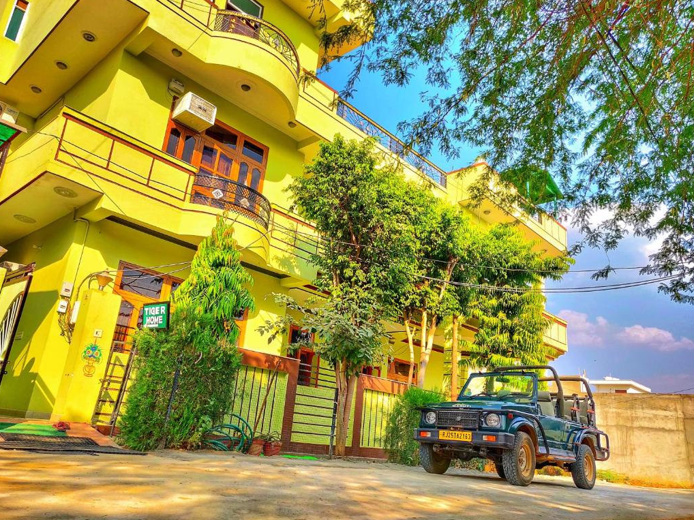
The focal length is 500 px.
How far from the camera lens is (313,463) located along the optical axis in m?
7.92

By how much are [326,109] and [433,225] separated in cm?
532

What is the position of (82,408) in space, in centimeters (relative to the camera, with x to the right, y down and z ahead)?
(-508, 285, 966)

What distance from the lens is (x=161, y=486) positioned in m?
3.81

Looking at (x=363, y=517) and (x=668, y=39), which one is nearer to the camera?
(x=363, y=517)

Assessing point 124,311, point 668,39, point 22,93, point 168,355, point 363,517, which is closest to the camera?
point 363,517

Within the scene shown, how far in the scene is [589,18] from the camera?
5.12 metres

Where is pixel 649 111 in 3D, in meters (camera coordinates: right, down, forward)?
(4.10, -2.02, 6.84)

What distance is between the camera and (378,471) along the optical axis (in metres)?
7.88

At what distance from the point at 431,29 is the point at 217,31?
8357mm

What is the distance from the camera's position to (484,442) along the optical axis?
25.4ft

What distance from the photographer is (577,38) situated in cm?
655

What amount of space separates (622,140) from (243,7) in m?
12.3

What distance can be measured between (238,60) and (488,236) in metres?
9.31

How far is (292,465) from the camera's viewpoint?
6.87 metres

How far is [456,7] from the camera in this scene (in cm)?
646

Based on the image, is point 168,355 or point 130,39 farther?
point 130,39

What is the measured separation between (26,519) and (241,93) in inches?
519

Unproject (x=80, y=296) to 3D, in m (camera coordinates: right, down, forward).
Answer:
(-5.80, 0.80, 10.95)

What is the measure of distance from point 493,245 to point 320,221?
22.6 ft

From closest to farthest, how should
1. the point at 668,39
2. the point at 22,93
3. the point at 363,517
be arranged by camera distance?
1. the point at 363,517
2. the point at 668,39
3. the point at 22,93

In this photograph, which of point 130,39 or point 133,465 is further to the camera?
point 130,39

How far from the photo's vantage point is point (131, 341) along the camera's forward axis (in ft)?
37.3
